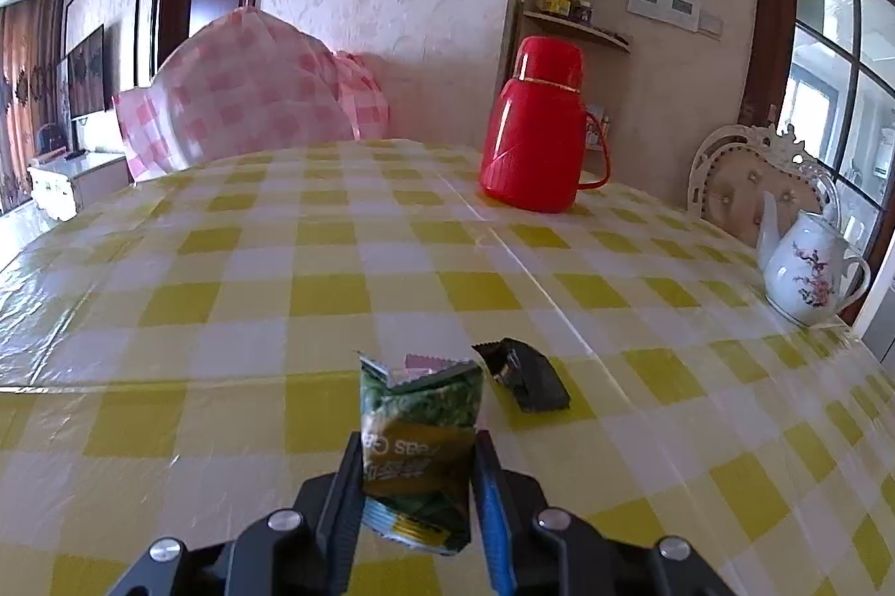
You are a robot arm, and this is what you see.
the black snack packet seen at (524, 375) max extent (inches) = 2.0
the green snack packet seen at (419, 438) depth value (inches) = 4.4
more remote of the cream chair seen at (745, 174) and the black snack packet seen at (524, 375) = cream chair
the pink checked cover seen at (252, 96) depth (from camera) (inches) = 32.5
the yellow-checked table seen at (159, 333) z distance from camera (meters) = 0.229
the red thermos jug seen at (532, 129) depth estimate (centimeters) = 44.0
